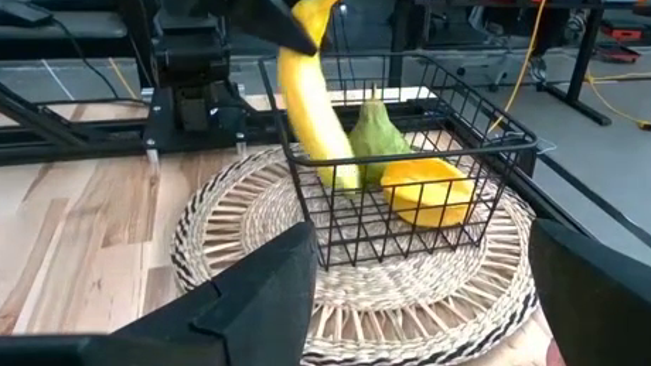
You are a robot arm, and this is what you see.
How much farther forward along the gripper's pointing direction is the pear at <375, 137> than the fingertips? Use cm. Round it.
39 cm
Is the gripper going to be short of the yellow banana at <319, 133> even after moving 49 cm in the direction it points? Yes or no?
no
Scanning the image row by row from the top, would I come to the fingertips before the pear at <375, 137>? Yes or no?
no
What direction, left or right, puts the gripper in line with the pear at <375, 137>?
left
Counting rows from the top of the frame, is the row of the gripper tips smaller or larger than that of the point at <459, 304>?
smaller
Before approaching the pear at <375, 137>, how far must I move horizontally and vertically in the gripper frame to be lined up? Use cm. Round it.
2 cm left / 10 cm down
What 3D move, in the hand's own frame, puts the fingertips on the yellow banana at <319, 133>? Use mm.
68 mm left / 59 mm down / 272 mm forward
